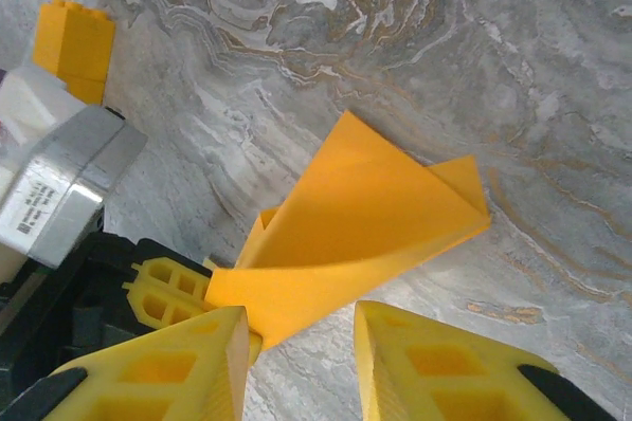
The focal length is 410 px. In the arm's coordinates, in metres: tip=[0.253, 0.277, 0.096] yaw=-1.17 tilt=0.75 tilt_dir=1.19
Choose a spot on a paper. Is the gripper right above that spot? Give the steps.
Paper: pixel (366, 214)
Spot straight below the gripper: (409, 270)
Offset right in the image ≈ -0.016 m
Offset up in the image ≈ 0.021 m
Image right, in the arm's axes = (cos(yaw), sin(yaw)) = (cos(-1.17), sin(-1.17)) = (0.390, -0.921)
Image up, in the arm's axes = (-sin(yaw), cos(yaw)) = (0.921, 0.390)
Move = offset right × image right + offset up × image up = -0.016 × (0.390, -0.921) + 0.021 × (0.921, 0.390) = (0.013, 0.023) m
Goal = tip + move = (0.253, 0.277) + (0.013, 0.023) = (0.266, 0.300) m
Distance to move = √(0.013² + 0.023²) = 0.026 m
Lined up (within 0.02 m)? 0.026 ≥ 0.02, so no
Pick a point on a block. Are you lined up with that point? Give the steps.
Block: pixel (75, 34)
Spot straight below the gripper: (409, 270)
Offset right in the image ≈ -0.187 m
Offset up in the image ≈ 0.127 m
Image right, in the arm's axes = (cos(yaw), sin(yaw)) = (cos(-1.17), sin(-1.17)) = (0.390, -0.921)
Image up, in the arm's axes = (-sin(yaw), cos(yaw)) = (0.921, 0.390)
Move = offset right × image right + offset up × image up = -0.187 × (0.390, -0.921) + 0.127 × (0.921, 0.390) = (0.044, 0.222) m
Goal = tip + move = (0.253, 0.277) + (0.044, 0.222) = (0.297, 0.499) m
Distance to move = √(0.044² + 0.222²) = 0.226 m
Lined up (within 0.02 m)? 0.226 ≥ 0.02, so no
